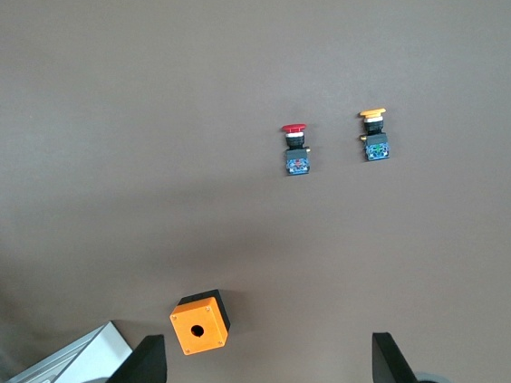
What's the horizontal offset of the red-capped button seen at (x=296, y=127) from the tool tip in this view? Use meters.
0.021 meters to the right
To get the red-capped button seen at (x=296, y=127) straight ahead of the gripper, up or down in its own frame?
up
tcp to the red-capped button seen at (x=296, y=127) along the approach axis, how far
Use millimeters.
392 millimeters
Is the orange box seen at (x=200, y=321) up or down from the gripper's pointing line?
down
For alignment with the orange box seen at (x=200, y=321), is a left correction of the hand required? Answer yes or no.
yes
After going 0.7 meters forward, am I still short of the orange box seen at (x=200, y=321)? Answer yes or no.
no
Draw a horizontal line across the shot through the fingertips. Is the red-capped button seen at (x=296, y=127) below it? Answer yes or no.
no
